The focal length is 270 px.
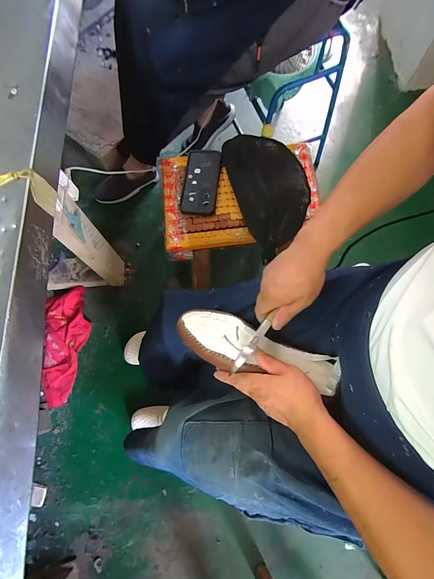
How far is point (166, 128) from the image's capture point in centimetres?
91.4

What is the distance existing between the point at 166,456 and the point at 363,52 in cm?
223.1

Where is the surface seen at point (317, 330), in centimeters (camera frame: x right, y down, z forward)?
(15.9, 6.8, 43.5)

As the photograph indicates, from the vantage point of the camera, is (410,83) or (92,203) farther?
(410,83)

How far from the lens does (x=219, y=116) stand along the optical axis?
1195mm

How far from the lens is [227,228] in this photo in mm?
614

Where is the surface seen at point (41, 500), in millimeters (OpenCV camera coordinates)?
(-567, 684, 826)

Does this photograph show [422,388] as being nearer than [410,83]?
Yes

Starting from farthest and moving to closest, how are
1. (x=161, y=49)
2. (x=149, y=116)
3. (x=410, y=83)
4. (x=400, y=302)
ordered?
1. (x=410, y=83)
2. (x=149, y=116)
3. (x=161, y=49)
4. (x=400, y=302)

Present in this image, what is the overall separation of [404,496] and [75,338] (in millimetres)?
1017

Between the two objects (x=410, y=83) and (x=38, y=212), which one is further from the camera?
(x=410, y=83)

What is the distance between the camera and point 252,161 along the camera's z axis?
2.084 feet

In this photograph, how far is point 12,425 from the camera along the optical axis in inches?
11.09

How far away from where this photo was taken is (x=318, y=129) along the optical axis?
4.583 feet

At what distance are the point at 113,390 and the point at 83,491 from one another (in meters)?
0.322

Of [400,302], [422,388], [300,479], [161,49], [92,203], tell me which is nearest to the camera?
[422,388]

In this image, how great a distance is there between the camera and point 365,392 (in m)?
0.312

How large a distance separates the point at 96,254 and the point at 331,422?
749 mm

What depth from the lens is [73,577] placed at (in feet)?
2.449

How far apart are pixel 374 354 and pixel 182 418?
0.997ft

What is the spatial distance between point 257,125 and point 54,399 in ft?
4.573

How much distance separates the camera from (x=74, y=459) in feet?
2.874

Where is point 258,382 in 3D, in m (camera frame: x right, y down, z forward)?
(0.057, 0.131, 0.372)
